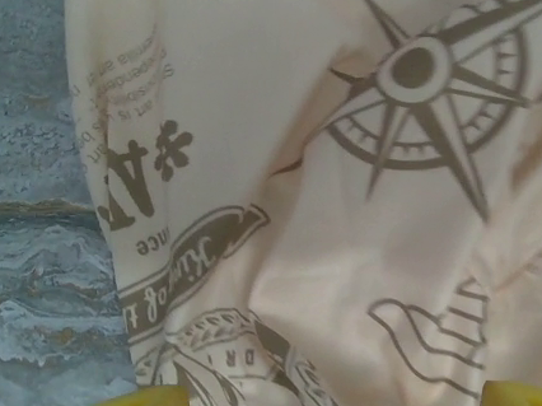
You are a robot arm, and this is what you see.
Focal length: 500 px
- Checking: how far is the spot at x=361, y=33 from my camera right now (centimeters)?
- Roughly 20.5 cm.
- Checking: how far is the spot at x=449, y=97 from my camera right now (centimeters)?
- Roughly 16.2 cm.
- Checking: how far is the spot at x=47, y=49 from my camera right now (centimeters)?
- Roughly 20.0 cm.
- Checking: how far is the spot at x=313, y=348 from my camera right now (centimeters)?
- Roughly 19.1 cm.
